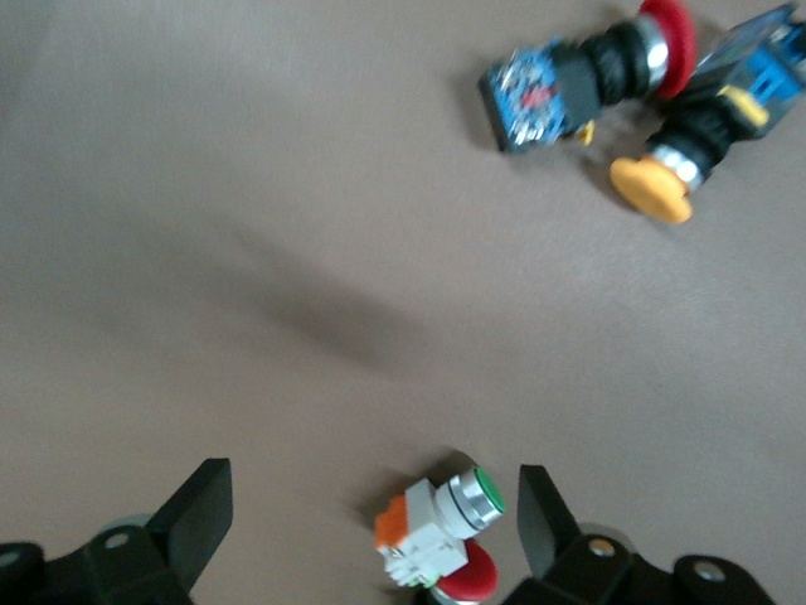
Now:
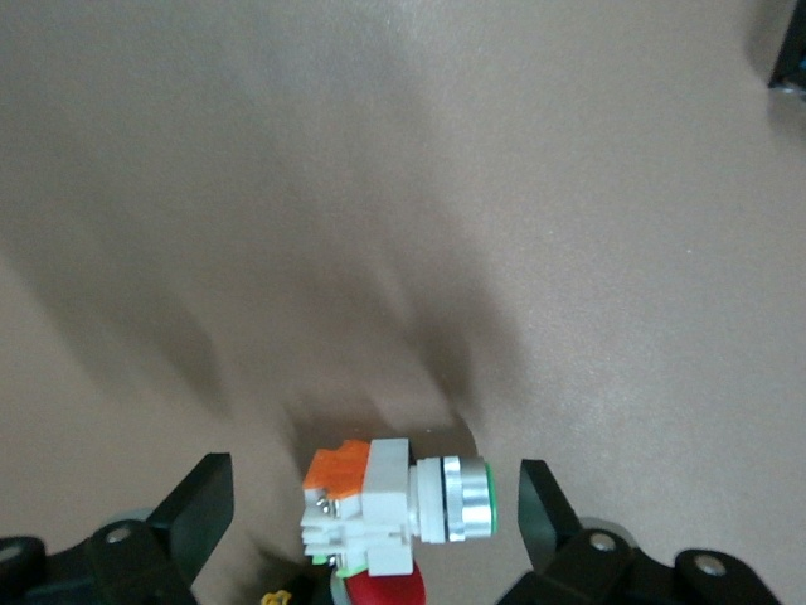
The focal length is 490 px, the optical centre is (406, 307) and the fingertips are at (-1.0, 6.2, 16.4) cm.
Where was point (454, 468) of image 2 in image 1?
[457, 484]
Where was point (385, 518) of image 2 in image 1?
[431, 541]
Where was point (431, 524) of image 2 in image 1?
[461, 528]
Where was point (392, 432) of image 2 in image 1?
[414, 479]
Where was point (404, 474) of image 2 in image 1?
[430, 506]
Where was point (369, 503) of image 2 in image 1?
[416, 538]
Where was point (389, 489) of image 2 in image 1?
[423, 523]
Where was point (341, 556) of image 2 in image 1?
[422, 575]
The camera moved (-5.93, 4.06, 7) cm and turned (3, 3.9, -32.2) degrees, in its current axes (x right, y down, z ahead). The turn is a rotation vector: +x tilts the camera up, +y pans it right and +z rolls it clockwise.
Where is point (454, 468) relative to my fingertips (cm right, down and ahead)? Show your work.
In image 1: (457, 484)
Lens distortion: small
Corrected for the turn = (457, 484) rotated by (-3, -3.9, 32.2) degrees = (314, 503)
Parallax in x = 314 - 454 = -140 px
Pixels from centre = 314 - 406 = -92 px
Depth = (focal length * move right - pixels from centre * move ahead) / parallax = (490 * (-5.93) - (-92) * 7) / (-140) = (-2905.7 - (-644)) / (-140) = -2261.7 / (-140) = 16.2 cm
Right of the camera = (x - centre x) * depth / focal length = (454 - 406) * 16.2 / 490 = 1.6 cm
Down from the camera = (y - centre y) * depth / focal length = (468 - 307) * 16.2 / 490 = 5.3 cm
Offset = (right, down, depth) - fingertips = (1.6, 5.3, 16.2) - (-1.0, 6.2, 16.4) = (2.6, -0.9, -0.2) cm
Between the fingers? maybe
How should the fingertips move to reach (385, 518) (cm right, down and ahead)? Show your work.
In image 1: (431, 541)
Lens distortion: small
Corrected for the turn = (431, 541) rotated by (-3, -3.9, 32.2) degrees = (259, 541)
Parallax in x = 259 - 385 = -126 px
Pixels from centre = 259 - 406 = -147 px
Depth = (focal length * move right - pixels from centre * move ahead) / parallax = (490 * (-5.93) - (-147) * 7) / (-126) = (-2905.7 - (-1029)) / (-126) = -1876.7 / (-126) = 14.9 cm
Right of the camera = (x - centre x) * depth / focal length = (385 - 406) * 14.9 / 490 = -0.6 cm
Down from the camera = (y - centre y) * depth / focal length = (518 - 307) * 14.9 / 490 = 6.4 cm
Offset = (right, down, depth) - fingertips = (-0.6, 6.4, 14.9) - (-1.0, 6.2, 16.4) = (0.4, 0.2, -1.5) cm
Between the fingers? yes
